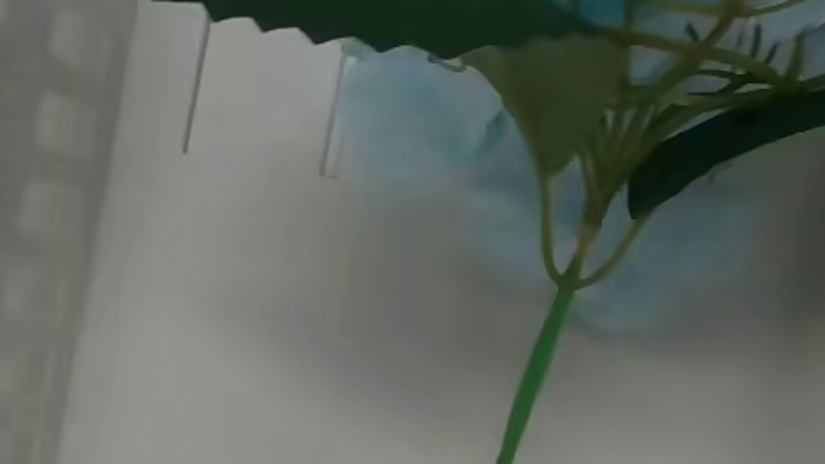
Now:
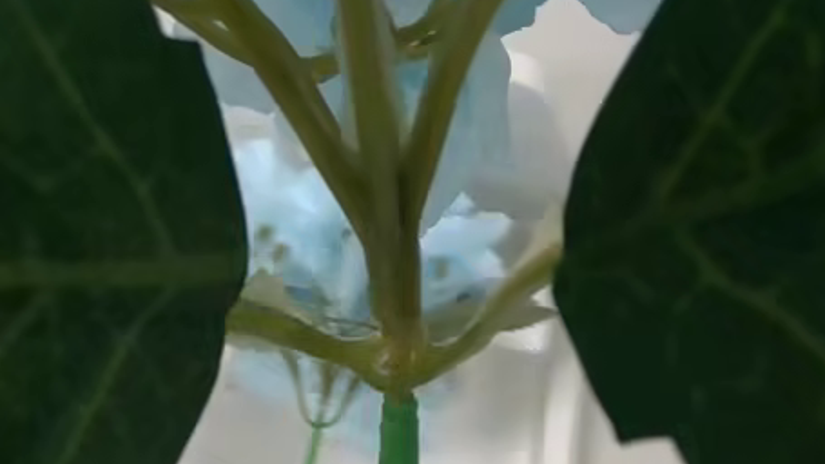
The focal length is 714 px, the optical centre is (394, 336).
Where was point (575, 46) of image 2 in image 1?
out of view
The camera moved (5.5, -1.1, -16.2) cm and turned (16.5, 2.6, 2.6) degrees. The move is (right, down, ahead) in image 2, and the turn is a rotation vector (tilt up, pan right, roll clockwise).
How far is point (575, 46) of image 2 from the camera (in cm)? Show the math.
Same point in image 1: out of view, so can't triangulate
Depth: about 41.2 cm
